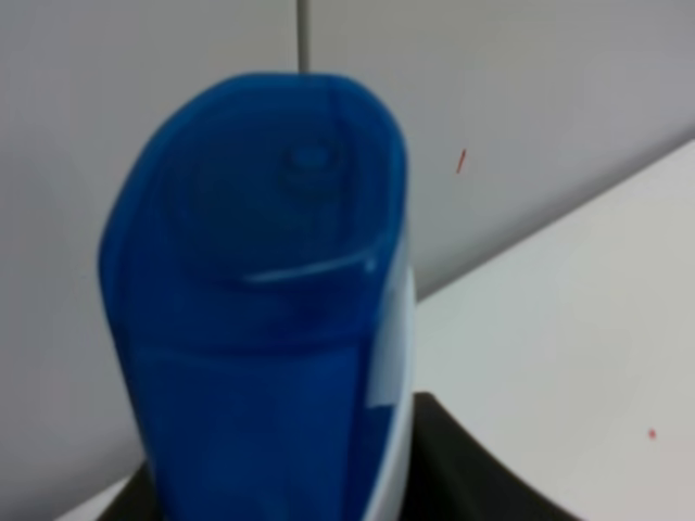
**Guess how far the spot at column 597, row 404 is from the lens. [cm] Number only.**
24.4

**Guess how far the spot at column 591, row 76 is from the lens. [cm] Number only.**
29.3

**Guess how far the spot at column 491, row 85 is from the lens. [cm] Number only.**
25.8

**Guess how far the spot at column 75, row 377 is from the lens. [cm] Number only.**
23.9

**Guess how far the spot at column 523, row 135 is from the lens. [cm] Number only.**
29.1

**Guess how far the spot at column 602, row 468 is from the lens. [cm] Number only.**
22.5

